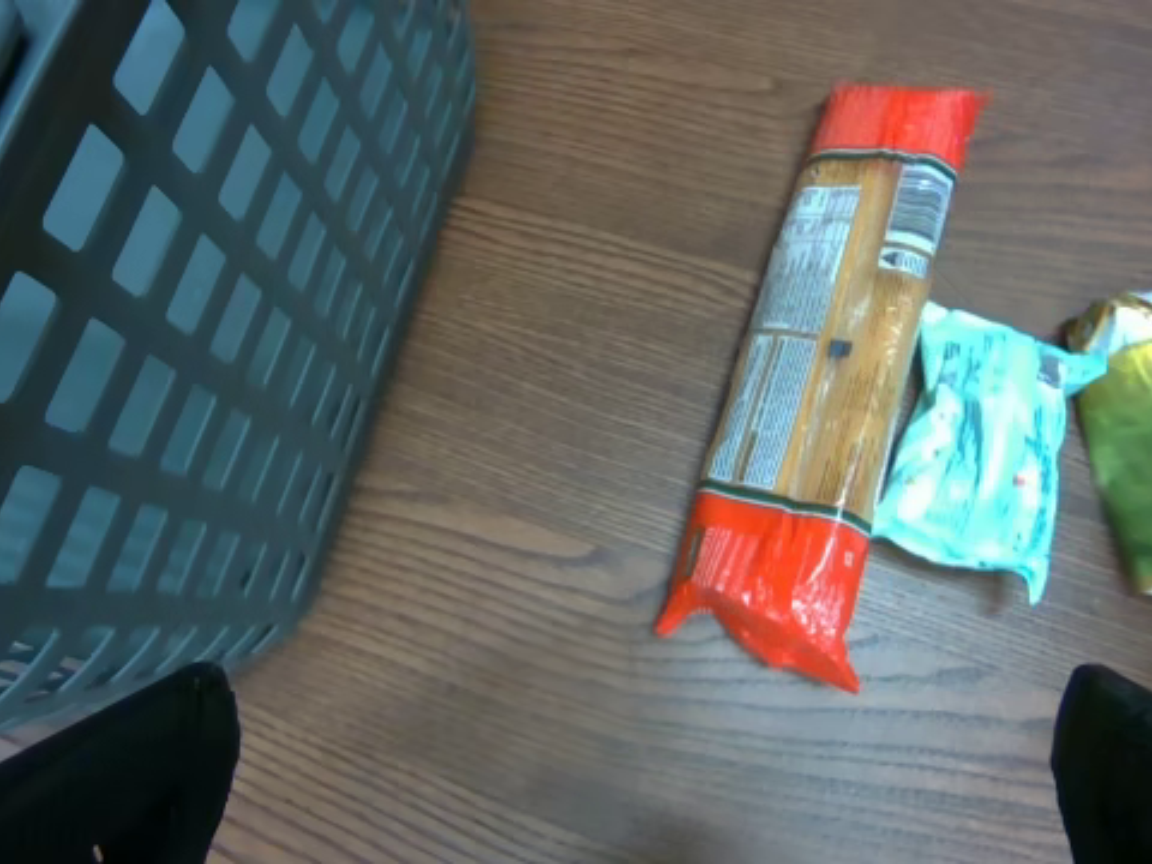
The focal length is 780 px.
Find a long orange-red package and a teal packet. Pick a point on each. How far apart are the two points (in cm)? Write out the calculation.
Long orange-red package: at (776, 541), depth ≈ 33.0 cm
Teal packet: at (973, 500), depth ≈ 33.6 cm
Offset in the image plane ≈ 8.8 cm
Depth offset = 33.6 − 33.0 = 0.6 cm
Total distance = √(offset in the image plane² + depth offset²) = √(8.8² + 0.6²) = 8.8 cm
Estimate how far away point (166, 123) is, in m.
0.18
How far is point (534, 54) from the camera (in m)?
0.46
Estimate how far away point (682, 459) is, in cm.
38.0
